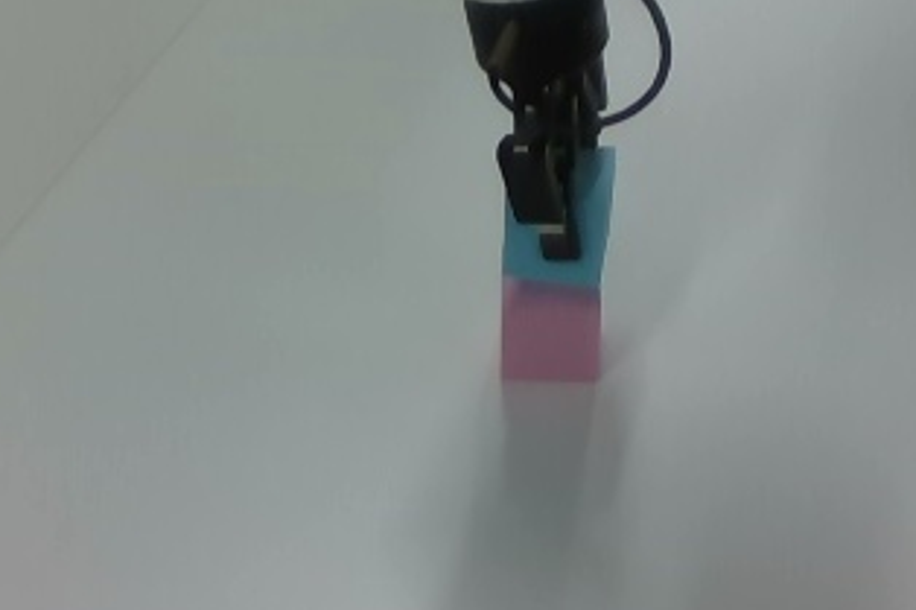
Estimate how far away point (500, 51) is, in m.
0.957
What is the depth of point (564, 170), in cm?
99.6
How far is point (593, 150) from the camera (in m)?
1.059
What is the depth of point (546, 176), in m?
0.962
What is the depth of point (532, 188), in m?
0.973
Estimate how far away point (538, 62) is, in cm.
95.3
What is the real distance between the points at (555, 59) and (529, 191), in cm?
7.4
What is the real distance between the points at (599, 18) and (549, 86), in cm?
4.5
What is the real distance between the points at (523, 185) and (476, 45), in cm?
8.1
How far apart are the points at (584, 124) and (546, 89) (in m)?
0.086
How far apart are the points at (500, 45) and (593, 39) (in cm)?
5.1
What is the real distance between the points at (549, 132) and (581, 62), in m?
0.044
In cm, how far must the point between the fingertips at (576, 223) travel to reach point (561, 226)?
5.2
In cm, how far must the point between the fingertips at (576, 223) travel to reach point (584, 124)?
6.1
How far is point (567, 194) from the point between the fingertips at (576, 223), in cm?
6.5
